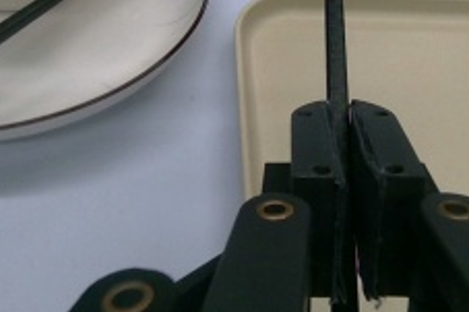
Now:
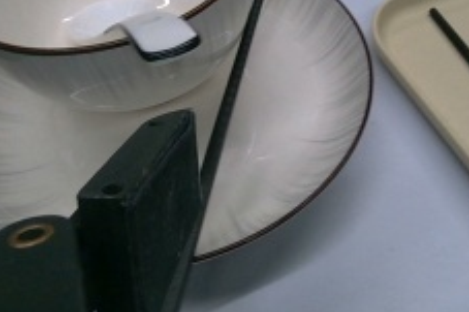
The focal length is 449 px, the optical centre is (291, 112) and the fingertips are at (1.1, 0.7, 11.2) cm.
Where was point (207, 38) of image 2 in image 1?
out of view
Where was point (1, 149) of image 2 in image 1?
out of view
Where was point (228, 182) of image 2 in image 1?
[5, 94]
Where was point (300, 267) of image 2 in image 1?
[23, 195]
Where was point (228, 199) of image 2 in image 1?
out of view
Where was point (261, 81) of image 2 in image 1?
[111, 25]
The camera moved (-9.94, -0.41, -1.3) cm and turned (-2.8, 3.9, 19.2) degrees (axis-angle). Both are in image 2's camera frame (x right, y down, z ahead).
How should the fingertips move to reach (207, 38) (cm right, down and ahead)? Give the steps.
Match in image 1: out of view, so can't triangulate
Depth by eye ≈ 16.5 cm
Right of the camera = (x − centre x) × depth ÷ focal length = (207 − 291) × 16.5 ÷ 449 = -3.1 cm
Down from the camera = (y − centre y) × depth ÷ focal length = (38 − 112) × 16.5 ÷ 449 = -2.7 cm
Offset = (right, down, depth) − fingertips = (-3.1, -2.7, 16.5) − (1.1, 0.7, 11.2) = (-4.2, -3.4, 5.3) cm
If I closed now, would that point be between the fingertips? no
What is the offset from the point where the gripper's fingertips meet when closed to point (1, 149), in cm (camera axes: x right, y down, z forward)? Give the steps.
Match in image 1: out of view, so can't triangulate
Depth by eye ≈ 18.9 cm
Right of the camera ≈ -12.4 cm
Down from the camera ≈ 1.6 cm
Offset = (right, down, depth) − fingertips = (-12.4, 1.6, 18.9) − (1.1, 0.7, 11.2) = (-13.5, 0.9, 7.7) cm
If I closed now, would that point be between the fingertips? no
